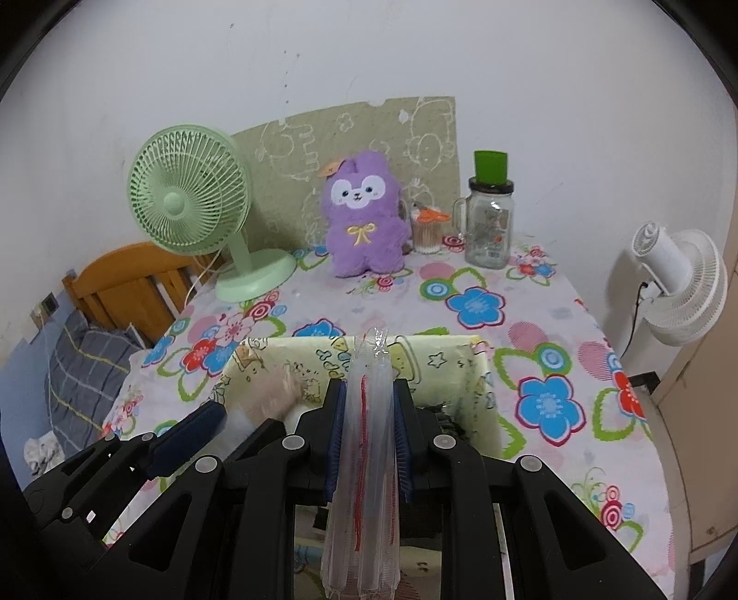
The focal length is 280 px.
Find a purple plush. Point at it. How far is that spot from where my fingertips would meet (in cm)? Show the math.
Where the fingertips would meet: at (369, 394), depth: about 12.9 cm
Purple plush: at (360, 203), depth: about 42.4 cm
Ahead = object depth - fingertip depth = 42.4 - 12.9 = 29.5 cm
Right of the fingertips: about -1.2 cm
Down from the fingertips: about -21.5 cm
Distance = sqrt(ahead^2 + right^2 + down^2) = sqrt(29.5^2 + (-1.2)^2 + (-21.5)^2) = 36.5 cm
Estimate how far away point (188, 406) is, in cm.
29.7
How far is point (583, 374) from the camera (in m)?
0.244
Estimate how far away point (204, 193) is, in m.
0.314
